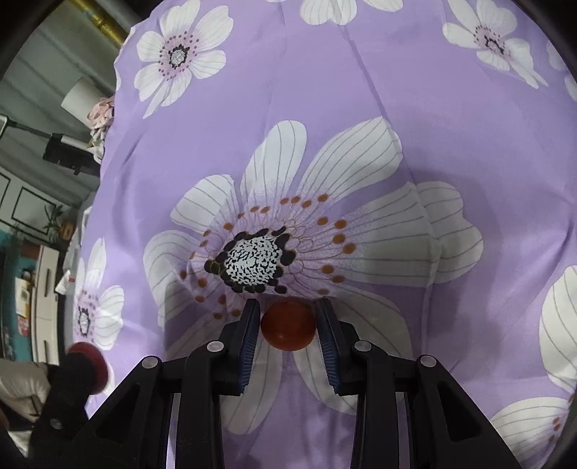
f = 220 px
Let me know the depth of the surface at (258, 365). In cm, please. Around 12.4cm.
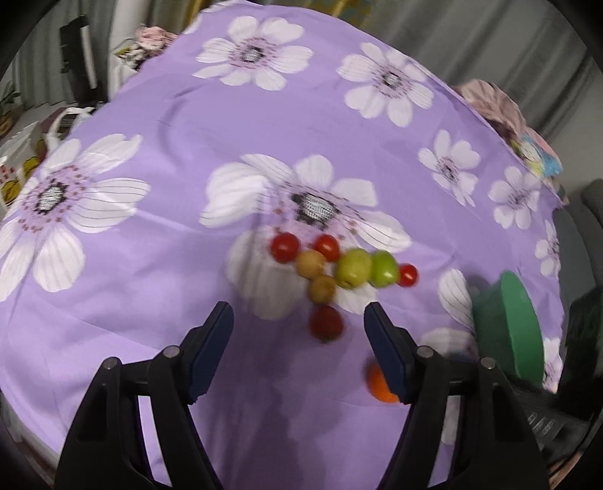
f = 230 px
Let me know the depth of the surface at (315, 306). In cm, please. Around 19.7cm.
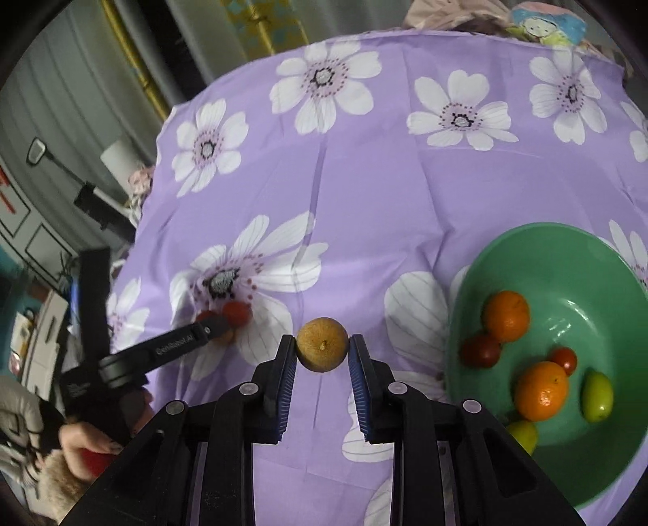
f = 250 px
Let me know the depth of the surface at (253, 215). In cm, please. Around 36.9cm.
